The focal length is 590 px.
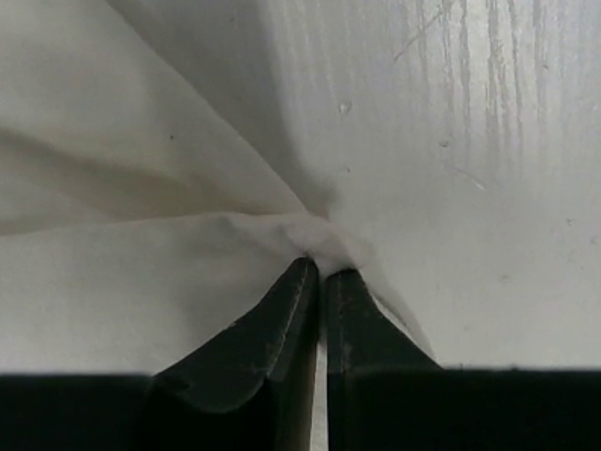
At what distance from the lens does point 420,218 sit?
0.158m

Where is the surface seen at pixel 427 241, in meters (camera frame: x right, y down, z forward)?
(0.035, 0.004, 0.162)

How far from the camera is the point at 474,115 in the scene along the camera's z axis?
0.142 m

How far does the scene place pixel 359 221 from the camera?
158mm

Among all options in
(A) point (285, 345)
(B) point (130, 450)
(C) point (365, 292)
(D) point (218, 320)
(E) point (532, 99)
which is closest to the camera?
(B) point (130, 450)

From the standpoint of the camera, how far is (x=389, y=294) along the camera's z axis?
16.9 cm

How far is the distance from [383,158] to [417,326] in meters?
0.058

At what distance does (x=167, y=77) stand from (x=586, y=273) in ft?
0.422

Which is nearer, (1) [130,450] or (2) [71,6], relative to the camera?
(1) [130,450]

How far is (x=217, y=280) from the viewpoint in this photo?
16.0 cm

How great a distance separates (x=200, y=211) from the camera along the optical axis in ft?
0.497

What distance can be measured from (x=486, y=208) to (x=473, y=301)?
33 mm

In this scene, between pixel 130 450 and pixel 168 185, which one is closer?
pixel 130 450

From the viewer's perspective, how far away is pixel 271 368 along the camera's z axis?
0.082 m

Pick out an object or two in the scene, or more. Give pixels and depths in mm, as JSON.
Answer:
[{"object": "cloth", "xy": [67, 212], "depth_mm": 151}]

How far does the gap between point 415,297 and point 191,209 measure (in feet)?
0.227

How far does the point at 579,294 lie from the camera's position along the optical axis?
0.569ft

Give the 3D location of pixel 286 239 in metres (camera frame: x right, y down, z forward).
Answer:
(-0.003, 0.004, 0.152)
